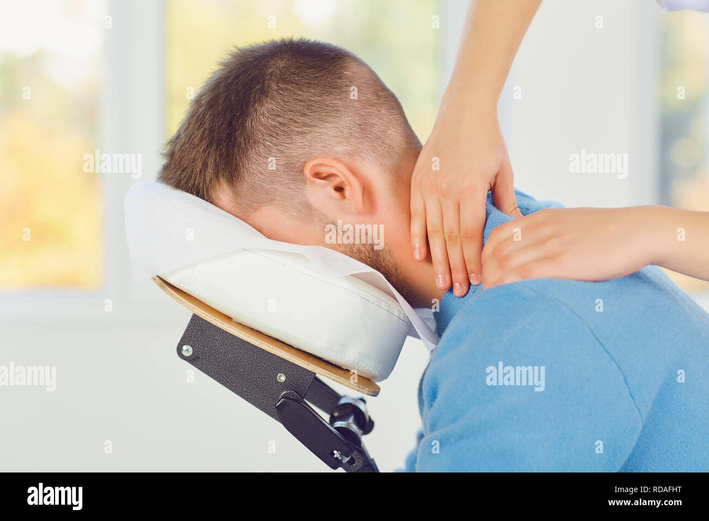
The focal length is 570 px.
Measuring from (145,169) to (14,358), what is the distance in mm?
904

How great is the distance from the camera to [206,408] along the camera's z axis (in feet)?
7.24

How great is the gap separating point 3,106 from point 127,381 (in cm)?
128

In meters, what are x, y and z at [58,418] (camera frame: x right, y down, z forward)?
(-1.15, 0.61, 2.20)

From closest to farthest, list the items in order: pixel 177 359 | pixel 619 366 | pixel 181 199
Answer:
pixel 619 366
pixel 181 199
pixel 177 359

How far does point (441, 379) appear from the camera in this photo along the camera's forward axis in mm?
675

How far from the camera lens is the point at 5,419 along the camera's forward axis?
2191 millimetres

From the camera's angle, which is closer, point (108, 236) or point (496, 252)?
point (496, 252)

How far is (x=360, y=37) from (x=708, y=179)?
1.82 meters

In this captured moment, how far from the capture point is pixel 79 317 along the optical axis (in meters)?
2.26

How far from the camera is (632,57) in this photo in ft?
7.77

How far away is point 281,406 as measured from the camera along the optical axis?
33.0 inches

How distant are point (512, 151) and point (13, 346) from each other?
2.14 meters

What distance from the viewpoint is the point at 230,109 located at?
37.0 inches

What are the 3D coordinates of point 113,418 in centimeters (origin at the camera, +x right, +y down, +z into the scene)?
(-94, 62, 220)

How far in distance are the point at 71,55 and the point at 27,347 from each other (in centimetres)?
121

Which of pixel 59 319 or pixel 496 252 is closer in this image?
pixel 496 252

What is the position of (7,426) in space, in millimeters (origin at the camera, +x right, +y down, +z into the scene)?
(-1346, 646, 2195)

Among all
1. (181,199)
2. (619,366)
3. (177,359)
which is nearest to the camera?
(619,366)

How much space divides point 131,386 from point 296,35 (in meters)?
1.60

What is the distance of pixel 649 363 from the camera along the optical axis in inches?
25.3

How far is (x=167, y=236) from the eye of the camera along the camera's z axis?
2.64ft
